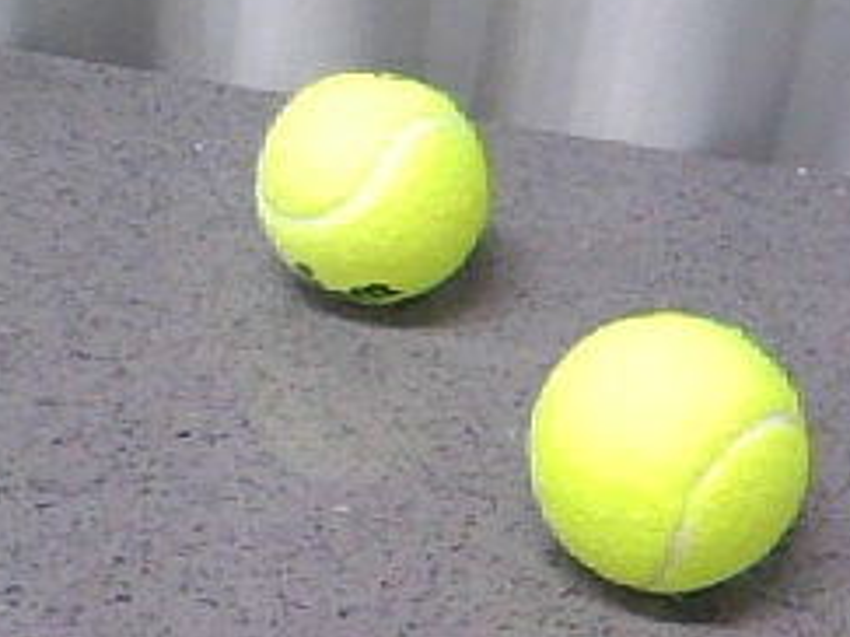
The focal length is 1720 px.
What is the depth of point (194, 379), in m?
0.467
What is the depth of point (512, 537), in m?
0.431
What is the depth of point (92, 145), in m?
0.570
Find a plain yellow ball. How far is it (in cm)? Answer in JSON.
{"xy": [666, 425], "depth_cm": 38.8}
